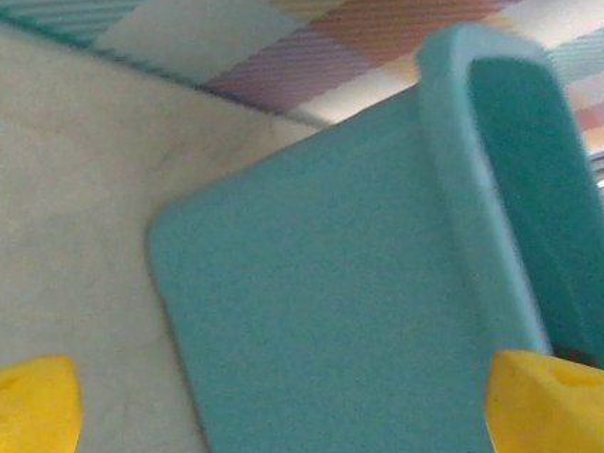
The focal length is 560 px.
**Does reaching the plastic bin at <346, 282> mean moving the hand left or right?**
Right

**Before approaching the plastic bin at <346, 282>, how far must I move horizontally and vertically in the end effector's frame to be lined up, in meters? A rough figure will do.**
0.03 meters right, then 0.06 meters down

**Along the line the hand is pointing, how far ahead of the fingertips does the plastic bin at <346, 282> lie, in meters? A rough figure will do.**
0.10 meters

